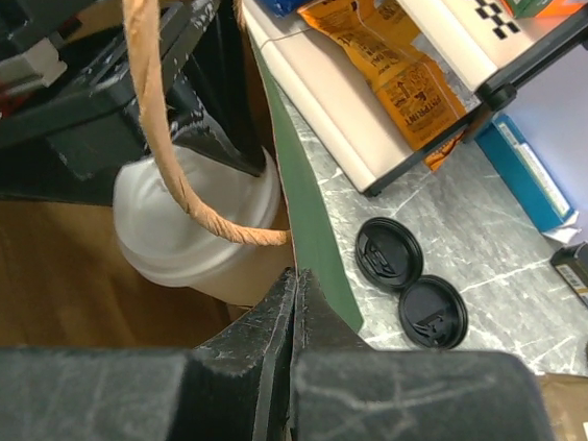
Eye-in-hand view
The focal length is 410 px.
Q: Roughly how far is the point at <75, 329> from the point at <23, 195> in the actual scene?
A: 8.5 cm
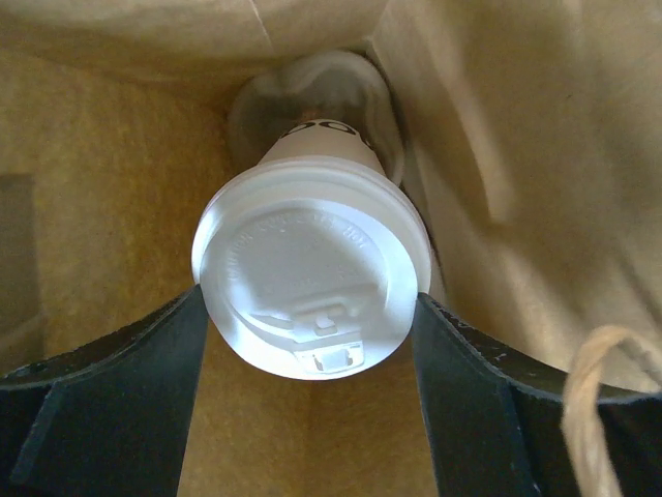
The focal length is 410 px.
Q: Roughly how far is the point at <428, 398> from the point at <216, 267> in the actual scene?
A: 8.0 cm
